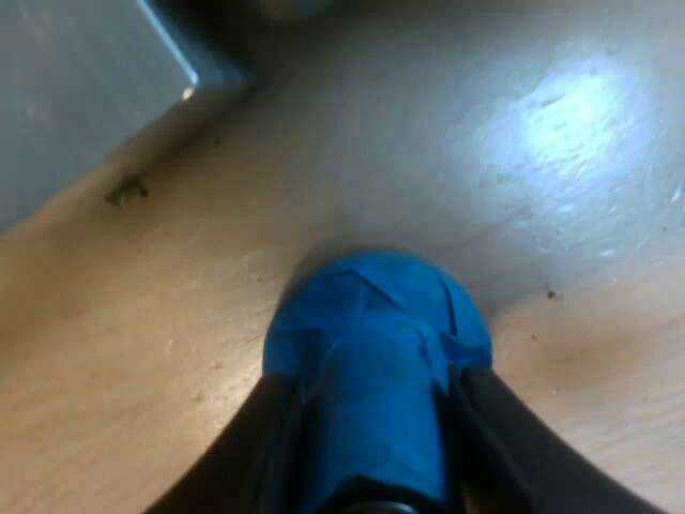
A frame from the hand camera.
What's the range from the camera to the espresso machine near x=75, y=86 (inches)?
3.1in.
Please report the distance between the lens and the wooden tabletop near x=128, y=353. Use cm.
15.0cm.
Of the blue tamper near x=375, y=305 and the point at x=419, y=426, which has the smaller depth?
The point at x=419, y=426.
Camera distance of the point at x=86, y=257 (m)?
0.144m.
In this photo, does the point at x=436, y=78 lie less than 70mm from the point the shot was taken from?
No.
